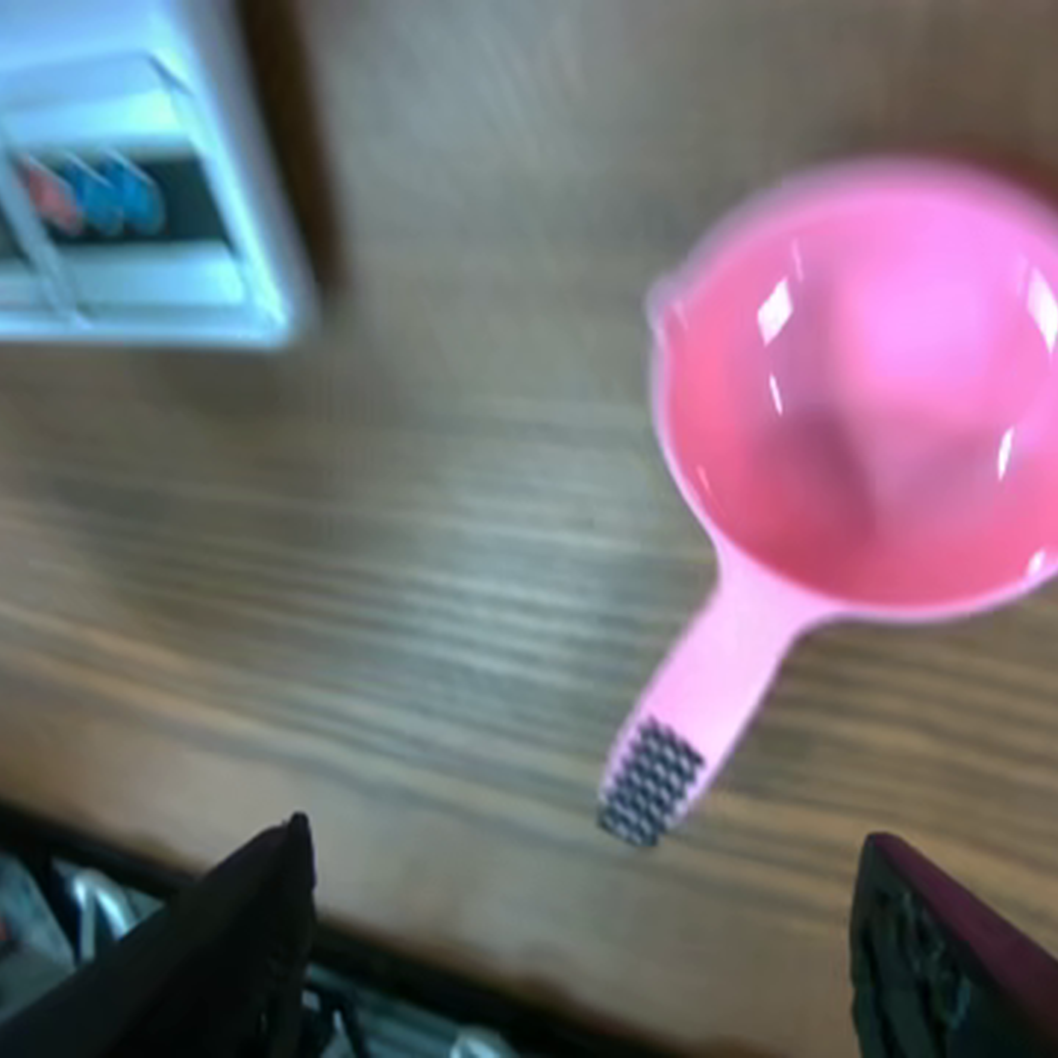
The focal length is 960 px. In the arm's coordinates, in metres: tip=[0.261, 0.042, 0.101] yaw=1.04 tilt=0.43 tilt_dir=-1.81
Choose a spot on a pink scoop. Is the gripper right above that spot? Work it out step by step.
Pink scoop: at (903, 377)
Going straight down, the gripper lands at: (811, 455)
Offset right in the image ≈ 0.013 m
Offset up in the image ≈ 0.017 m
Image right, in the arm's axes = (cos(yaw), sin(yaw)) = (cos(1.04), sin(1.04)) = (0.506, 0.862)
Image up, in the arm's axes = (-sin(yaw), cos(yaw)) = (-0.862, 0.506)
Move = offset right × image right + offset up × image up = 0.013 × (0.506, 0.862) + 0.017 × (-0.862, 0.506) = (-0.008, 0.020) m
New position = tip + move = (0.261, 0.042) + (-0.008, 0.020) = (0.253, 0.062) m
Length of the move = √((-0.008)² + 0.020²) = 0.022 m
Lined up (within 0.02 m)? 0.022 ≥ 0.02, so no
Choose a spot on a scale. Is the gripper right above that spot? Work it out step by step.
Scale: at (27, 133)
Going straight down, the gripper lands at: (811, 455)
Offset right in the image ≈ -0.186 m
Offset up in the image ≈ 0.043 m
Image right, in the arm's axes = (cos(yaw), sin(yaw)) = (cos(1.04), sin(1.04)) = (0.506, 0.862)
Image up, in the arm's axes = (-sin(yaw), cos(yaw)) = (-0.862, 0.506)
Move = offset right × image right + offset up × image up = -0.186 × (0.506, 0.862) + 0.043 × (-0.862, 0.506) = (-0.131, -0.139) m
New position = tip + move = (0.261, 0.042) + (-0.131, -0.139) = (0.130, -0.097) m
Length of the move = √((-0.131)² + (-0.139)²) = 0.191 m
Lined up (within 0.02 m)? 0.191 ≥ 0.02, so no
